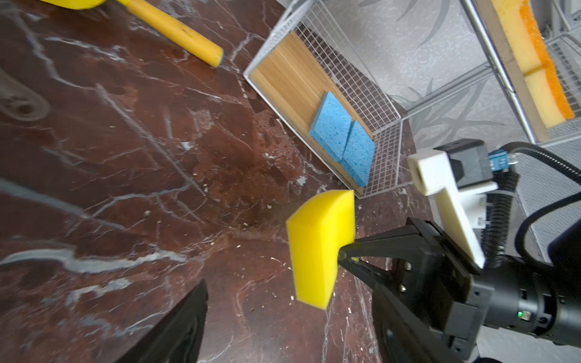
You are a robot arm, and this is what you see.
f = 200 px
**Of the yellow sponge near (321,224) or the yellow scoop near (168,25), which one would someone be wrong to call the one on the left in this photo?
Options: the yellow sponge | the yellow scoop**
the yellow sponge

**If a depth map placed the yellow scoop near (168,25) at the distance where the yellow sponge near (321,224) really is, would the mapped distance for the yellow scoop near (168,25) be too low or too high?
Options: too high | too low**
too low

**In image coordinates where x increases rightward, what sign, positive or negative, does the horizontal displacement from the yellow scoop near (168,25) to the yellow sponge near (321,224) have?
Options: negative | positive**
positive

**A rope from the camera is just long enough to reach the yellow sponge near (321,224). Would it reach the yellow scoop near (168,25) too?
Options: no | yes**
no

